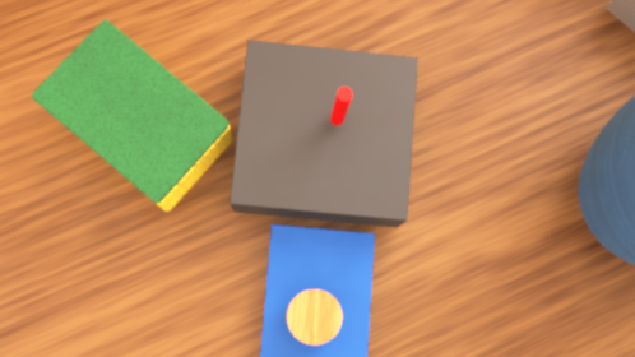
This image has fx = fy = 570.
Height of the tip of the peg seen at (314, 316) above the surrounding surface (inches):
0.6
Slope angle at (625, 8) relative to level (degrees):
90
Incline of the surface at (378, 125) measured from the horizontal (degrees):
0
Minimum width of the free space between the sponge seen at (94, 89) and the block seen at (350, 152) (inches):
0.2
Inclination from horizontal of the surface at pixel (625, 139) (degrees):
87
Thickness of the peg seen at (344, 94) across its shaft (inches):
0.3
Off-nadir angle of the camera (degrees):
13
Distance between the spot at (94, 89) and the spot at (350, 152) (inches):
6.4
